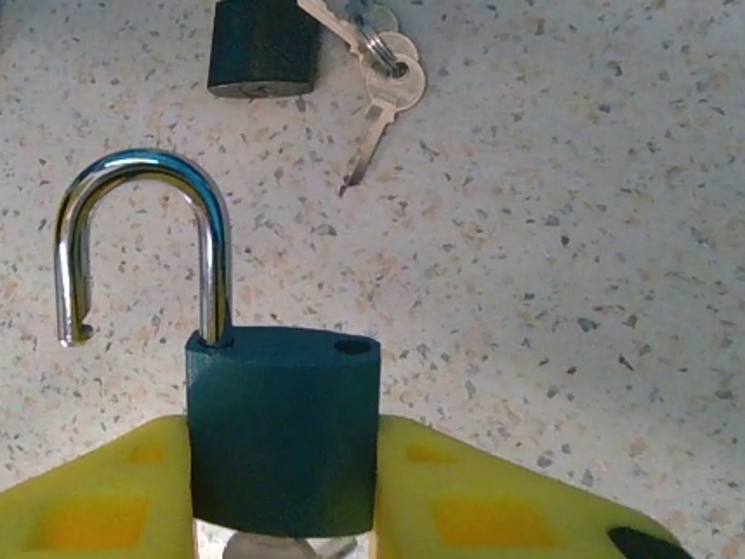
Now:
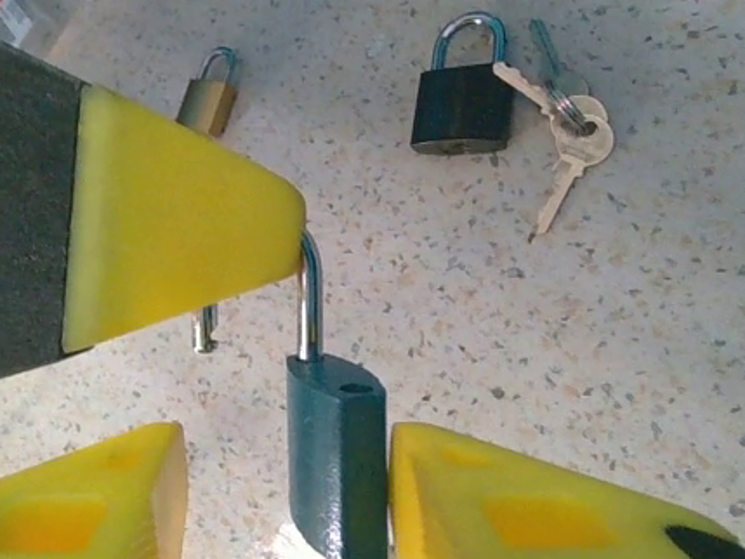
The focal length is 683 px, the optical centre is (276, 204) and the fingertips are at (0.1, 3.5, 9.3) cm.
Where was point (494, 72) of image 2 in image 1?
[298, 3]
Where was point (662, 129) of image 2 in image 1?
[472, 71]
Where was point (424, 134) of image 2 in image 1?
[223, 74]
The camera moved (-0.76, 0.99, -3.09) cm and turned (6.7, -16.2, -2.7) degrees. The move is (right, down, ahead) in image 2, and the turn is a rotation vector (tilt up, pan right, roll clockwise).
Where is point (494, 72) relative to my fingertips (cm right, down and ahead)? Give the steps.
In image 1: (298, 3)
Lens distortion: small
Without the rotation = (298, 3) rotated by (-6.7, 16.2, 2.7) degrees = (503, 86)
Parallax in y = 86 - 72 = 14 px
Pixels from centre = 86 - 204 = -118 px
Depth = (focal length * move down - pixels from centre * move ahead) / parallax = (683 * 0.99 - (-118) * (-3.09)) / 14 = (676.17 - 364.62) / 14 = 311.55 / 14 = 22.3 cm
Right of the camera = (x - centre x) * depth / focal length = (494 - 276) * 22.3 / 683 = 7.1 cm
Down from the camera = (y - centre y) * depth / focal length = (72 - 204) * 22.3 / 683 = -4.3 cm
Offset = (right, down, depth) - fingertips = (7.1, -4.3, 22.3) - (0.1, 3.5, 9.3) = (7.0, -7.8, 13.0) cm
Between the fingers? no
